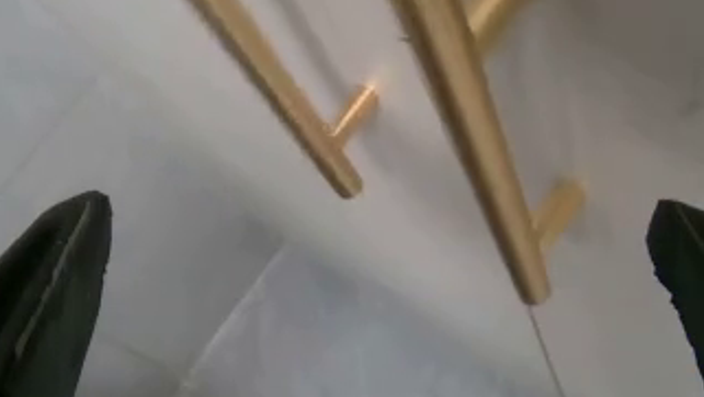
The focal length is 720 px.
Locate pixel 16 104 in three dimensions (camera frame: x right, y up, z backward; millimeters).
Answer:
(-288, 81, -611)

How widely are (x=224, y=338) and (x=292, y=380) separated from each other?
12.0cm

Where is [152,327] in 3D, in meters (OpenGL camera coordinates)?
(-0.240, -0.156, -0.849)

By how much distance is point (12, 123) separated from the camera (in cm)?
61.6

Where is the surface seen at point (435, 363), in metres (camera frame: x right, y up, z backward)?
(0.095, -0.190, -0.820)

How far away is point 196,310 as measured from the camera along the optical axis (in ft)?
2.924

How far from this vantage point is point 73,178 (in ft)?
2.242

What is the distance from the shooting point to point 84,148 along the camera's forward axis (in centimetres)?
67.6

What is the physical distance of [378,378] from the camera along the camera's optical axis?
84.0 centimetres

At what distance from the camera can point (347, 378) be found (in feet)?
2.805

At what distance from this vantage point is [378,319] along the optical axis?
866 millimetres

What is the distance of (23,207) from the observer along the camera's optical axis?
0.660 meters

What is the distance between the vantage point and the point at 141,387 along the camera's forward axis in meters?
0.885

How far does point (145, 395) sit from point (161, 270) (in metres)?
0.192
